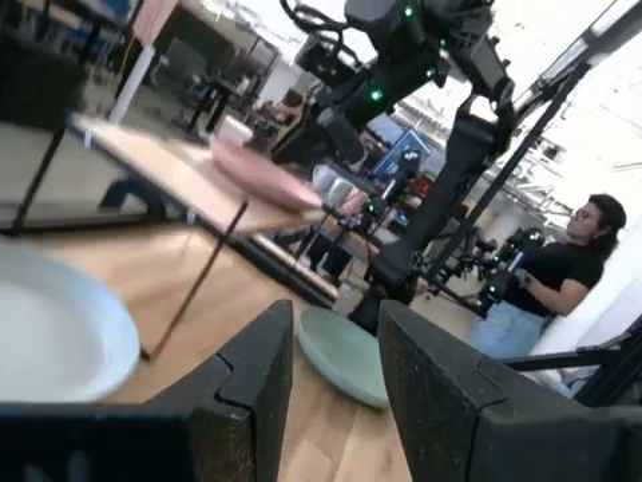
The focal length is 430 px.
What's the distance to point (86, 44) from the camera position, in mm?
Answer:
3626 mm
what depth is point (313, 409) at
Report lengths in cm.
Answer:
49.7 cm
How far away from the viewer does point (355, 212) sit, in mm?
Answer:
1929 mm
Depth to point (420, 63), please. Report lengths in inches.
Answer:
18.2 in
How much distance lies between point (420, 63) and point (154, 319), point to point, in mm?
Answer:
397 mm
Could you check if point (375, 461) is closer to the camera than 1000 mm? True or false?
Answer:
true
